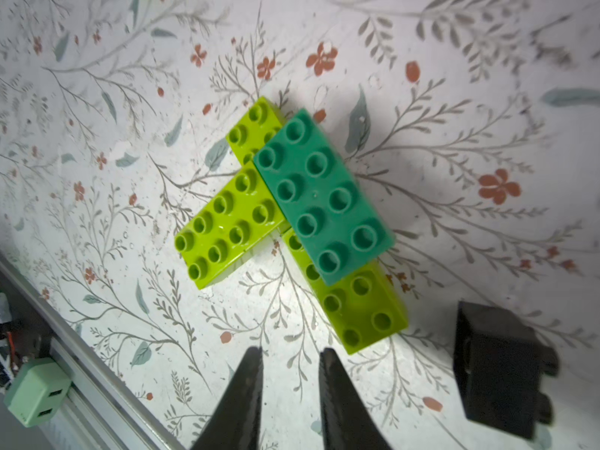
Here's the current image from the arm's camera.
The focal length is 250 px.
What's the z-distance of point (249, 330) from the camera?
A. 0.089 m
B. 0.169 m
B
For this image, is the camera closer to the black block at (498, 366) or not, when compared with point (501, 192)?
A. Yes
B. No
A
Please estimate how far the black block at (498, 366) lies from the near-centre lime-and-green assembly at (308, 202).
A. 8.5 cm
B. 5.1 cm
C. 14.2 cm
A
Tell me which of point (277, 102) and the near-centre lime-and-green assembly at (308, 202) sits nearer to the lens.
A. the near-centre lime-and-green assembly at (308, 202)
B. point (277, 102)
A
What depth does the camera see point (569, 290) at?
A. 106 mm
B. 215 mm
A
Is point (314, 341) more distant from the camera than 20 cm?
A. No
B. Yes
A
